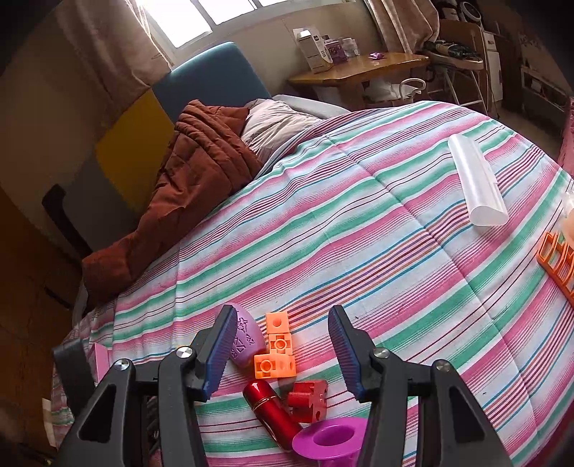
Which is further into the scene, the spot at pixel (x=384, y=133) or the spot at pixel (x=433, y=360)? the spot at pixel (x=384, y=133)
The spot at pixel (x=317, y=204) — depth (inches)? 11.2 inches
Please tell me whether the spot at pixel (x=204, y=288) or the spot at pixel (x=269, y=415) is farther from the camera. the spot at pixel (x=204, y=288)
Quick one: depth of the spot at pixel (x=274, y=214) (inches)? 12.3 inches
